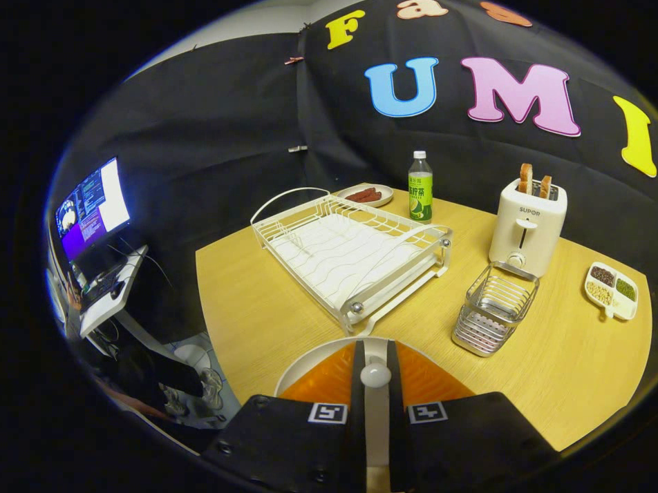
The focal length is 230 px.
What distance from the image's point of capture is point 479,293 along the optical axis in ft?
0.761

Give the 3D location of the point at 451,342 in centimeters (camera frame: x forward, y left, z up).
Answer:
(23.7, -15.3, -14.5)

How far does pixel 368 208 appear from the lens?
484mm

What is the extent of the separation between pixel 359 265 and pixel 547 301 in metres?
0.349

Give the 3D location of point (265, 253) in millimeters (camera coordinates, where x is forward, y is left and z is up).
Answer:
(570, 164, -20)

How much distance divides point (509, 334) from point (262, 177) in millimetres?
1110

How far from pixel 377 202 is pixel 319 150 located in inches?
23.99

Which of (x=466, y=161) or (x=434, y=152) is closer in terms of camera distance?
(x=466, y=161)

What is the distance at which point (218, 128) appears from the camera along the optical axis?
0.792 metres

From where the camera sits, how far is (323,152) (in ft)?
3.490

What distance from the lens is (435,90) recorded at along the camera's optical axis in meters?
0.502

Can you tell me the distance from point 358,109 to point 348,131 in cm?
13.6

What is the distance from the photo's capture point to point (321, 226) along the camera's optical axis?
61.6cm

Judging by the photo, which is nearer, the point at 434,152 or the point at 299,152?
the point at 434,152

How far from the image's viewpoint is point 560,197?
0.228 metres

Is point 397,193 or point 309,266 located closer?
point 309,266

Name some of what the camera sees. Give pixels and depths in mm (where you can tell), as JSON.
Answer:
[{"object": "divided tray", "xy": [612, 291]}, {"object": "round orange plate", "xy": [324, 375]}, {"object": "steel slatted basket", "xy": [494, 308]}, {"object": "small dish", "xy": [365, 195], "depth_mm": 749}, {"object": "toaster", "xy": [527, 226], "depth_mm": 232}, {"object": "white wire rack", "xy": [345, 249]}]

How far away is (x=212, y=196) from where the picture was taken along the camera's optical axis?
919 millimetres
